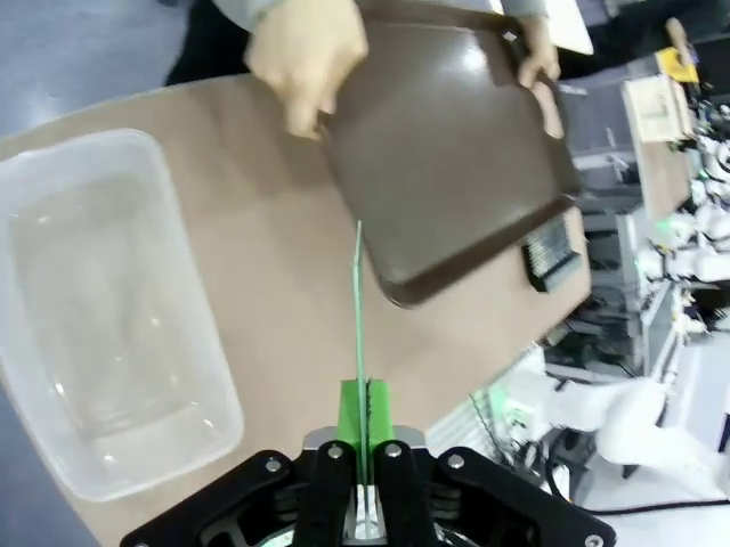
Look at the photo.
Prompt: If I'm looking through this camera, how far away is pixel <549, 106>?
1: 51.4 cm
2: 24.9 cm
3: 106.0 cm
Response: 1

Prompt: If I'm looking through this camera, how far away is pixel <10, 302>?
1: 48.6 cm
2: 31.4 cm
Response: 2

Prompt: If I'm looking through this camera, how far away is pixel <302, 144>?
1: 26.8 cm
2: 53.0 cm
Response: 2

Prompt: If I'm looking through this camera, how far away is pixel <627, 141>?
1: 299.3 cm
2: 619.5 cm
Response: 1

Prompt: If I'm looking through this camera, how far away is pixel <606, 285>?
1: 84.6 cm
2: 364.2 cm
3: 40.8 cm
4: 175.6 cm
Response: 4

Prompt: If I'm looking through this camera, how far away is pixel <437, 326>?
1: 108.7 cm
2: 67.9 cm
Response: 2

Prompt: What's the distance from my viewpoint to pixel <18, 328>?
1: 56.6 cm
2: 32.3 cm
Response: 2

